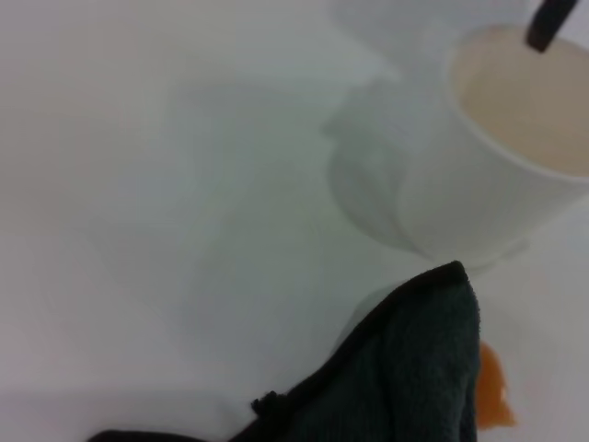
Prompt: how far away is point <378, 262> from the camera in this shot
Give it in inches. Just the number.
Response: 9.3

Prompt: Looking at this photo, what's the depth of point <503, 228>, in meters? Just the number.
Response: 0.216

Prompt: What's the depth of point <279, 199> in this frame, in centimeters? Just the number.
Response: 24.2

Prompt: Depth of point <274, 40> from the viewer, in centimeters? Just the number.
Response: 29.0

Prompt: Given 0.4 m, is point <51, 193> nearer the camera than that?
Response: Yes.

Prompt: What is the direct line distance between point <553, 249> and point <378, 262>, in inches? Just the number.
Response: 3.4

